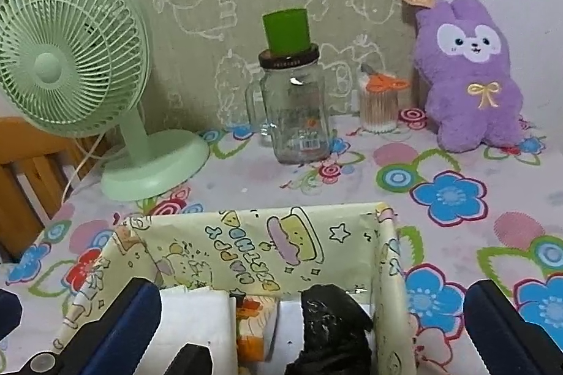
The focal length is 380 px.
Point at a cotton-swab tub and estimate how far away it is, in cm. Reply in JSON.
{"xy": [379, 109], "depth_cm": 50.1}
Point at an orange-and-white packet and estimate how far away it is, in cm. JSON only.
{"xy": [253, 333], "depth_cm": 22.6}
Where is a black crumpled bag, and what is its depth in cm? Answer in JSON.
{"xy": [333, 370], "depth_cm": 20.8}
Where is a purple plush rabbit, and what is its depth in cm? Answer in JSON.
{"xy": [471, 76], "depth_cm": 42.5}
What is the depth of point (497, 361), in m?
0.083
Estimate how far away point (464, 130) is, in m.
0.432
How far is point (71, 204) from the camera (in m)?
0.474
